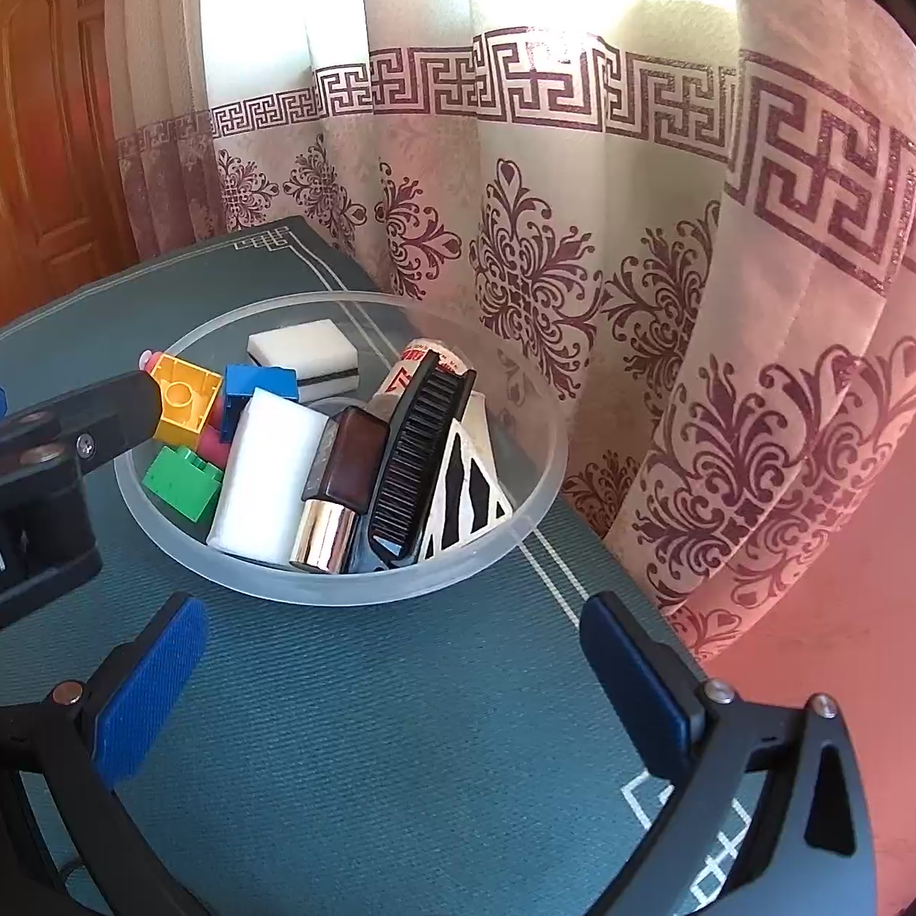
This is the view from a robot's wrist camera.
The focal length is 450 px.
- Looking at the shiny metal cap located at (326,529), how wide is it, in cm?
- 1.9 centimetres.
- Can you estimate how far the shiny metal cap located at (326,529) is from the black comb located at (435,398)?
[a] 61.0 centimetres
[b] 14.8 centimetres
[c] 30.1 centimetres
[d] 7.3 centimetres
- [d]
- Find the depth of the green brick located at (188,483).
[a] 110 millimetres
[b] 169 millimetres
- [b]
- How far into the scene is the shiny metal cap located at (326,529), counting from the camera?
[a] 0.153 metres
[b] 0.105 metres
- [a]
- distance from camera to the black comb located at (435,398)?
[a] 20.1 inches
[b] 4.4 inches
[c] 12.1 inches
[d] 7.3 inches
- [d]
